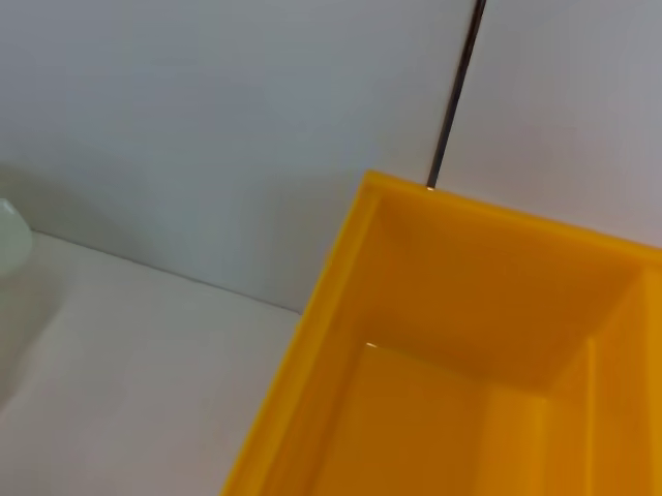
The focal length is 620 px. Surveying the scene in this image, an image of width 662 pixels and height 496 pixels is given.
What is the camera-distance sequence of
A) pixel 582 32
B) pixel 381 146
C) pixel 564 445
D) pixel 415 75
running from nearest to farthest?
1. pixel 582 32
2. pixel 415 75
3. pixel 381 146
4. pixel 564 445

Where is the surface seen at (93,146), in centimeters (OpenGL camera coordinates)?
(-13.0, 5.5, -33.7)

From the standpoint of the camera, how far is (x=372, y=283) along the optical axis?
0.33m

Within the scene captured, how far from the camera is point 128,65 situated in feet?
0.95

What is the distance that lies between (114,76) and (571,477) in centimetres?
28.4

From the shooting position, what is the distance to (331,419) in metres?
0.33

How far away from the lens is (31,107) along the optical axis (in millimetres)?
331

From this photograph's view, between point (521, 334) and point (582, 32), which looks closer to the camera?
point (582, 32)

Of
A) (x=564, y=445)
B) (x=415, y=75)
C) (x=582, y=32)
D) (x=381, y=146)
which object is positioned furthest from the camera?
(x=564, y=445)

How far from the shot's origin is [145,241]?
1.252 ft

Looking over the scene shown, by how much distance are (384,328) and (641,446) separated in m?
0.15

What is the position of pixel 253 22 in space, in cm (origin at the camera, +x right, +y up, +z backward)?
(-3.4, 9.2, -25.4)

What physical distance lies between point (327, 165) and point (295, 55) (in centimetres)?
5.5

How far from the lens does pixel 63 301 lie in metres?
0.37

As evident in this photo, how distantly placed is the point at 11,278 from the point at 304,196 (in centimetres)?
19.7

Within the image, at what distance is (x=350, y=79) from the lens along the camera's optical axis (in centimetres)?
25.8

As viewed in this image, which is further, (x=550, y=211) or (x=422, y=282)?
(x=422, y=282)

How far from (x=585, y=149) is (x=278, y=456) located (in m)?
0.17

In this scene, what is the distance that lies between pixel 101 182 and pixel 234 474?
221mm

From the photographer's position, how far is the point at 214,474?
0.31 metres

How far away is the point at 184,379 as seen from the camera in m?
0.34

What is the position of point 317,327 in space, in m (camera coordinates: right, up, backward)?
(-0.008, -0.029, -0.233)
